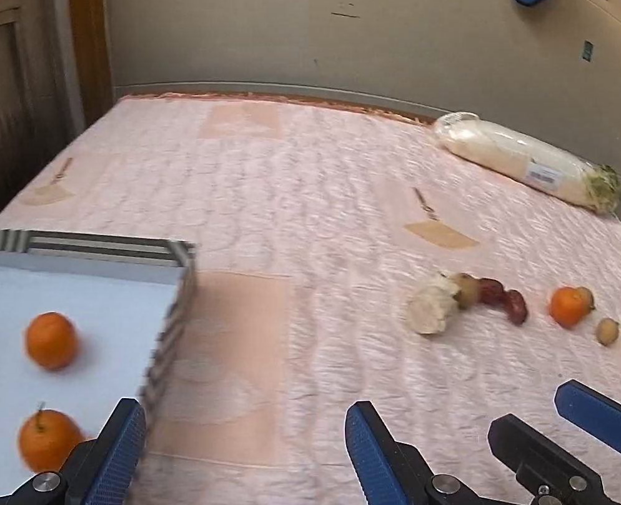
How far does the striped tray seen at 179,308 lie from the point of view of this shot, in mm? The striped tray seen at 179,308 appears at a camera distance of 195 millimetres.
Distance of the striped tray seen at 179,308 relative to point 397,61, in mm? Point 397,61 and the striped tray seen at 179,308 sit about 698 millimetres from each other.
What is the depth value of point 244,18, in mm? Measured from the camera, point 244,18 is 637 millimetres away.
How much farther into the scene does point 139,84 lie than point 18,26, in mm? With point 18,26 set to zero depth, point 139,84 sits at 308 millimetres.
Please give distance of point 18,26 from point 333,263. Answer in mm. The vector from point 18,26 to point 333,263 has a length of 592 millimetres.
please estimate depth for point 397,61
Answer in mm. Seen from the camera, point 397,61 lies at a depth of 696 millimetres.
